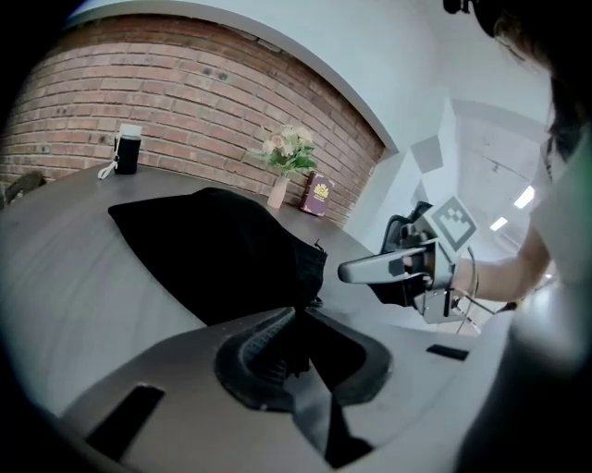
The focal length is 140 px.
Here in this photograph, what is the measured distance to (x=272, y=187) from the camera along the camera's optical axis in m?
0.691

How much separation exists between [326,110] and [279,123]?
0.915 ft

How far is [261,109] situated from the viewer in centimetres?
47.1

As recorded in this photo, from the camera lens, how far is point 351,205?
102.1 centimetres

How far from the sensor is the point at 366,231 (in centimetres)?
91.6

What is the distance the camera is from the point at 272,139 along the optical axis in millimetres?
394

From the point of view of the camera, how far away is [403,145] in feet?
2.413

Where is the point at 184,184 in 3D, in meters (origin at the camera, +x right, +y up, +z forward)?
(-0.389, 0.182, 0.386)

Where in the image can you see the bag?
[214, 250]

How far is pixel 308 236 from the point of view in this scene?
449 mm

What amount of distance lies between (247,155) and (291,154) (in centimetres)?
25.3

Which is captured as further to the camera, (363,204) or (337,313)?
(363,204)

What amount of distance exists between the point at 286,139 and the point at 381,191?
0.775 metres

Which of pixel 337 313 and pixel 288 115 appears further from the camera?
pixel 288 115

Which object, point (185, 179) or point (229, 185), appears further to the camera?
point (229, 185)

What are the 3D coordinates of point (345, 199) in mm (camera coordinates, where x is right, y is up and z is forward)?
(344, 276, 960)

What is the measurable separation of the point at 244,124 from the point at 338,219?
843mm

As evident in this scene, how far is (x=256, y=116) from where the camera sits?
0.482 m
